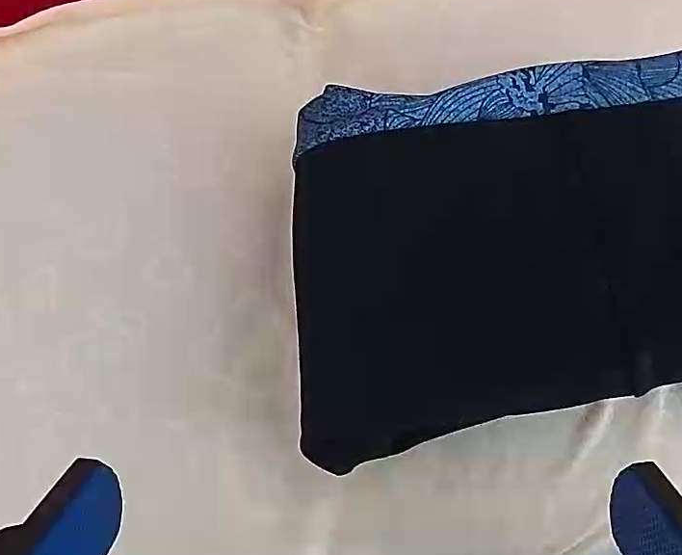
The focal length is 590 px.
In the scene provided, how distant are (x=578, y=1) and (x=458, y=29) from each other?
0.10 metres

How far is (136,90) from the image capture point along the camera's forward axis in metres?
0.46

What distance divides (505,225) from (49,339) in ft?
1.07

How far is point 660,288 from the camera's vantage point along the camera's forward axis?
0.27 metres

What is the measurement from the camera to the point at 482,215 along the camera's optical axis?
0.30m

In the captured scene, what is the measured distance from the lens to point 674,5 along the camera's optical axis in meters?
0.40

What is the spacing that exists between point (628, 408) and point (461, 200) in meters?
0.16

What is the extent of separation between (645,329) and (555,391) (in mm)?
55

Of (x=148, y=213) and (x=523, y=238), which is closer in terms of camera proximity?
(x=523, y=238)

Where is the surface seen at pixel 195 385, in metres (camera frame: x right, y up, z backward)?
(-0.097, -0.071, -0.382)

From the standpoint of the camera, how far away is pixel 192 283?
40.2 centimetres

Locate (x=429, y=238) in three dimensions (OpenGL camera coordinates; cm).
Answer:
(4.5, 2.0, -30.4)

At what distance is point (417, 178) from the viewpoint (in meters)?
0.31

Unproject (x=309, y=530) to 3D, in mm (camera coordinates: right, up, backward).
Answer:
(-21, -163, -361)

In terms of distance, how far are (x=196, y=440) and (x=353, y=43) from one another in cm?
32.1

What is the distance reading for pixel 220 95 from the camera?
0.45 meters

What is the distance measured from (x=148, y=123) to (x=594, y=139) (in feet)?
1.09

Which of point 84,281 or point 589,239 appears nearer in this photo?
point 589,239

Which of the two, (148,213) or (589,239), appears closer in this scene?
(589,239)

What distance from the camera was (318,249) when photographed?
0.32 meters

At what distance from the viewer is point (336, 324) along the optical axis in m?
0.31
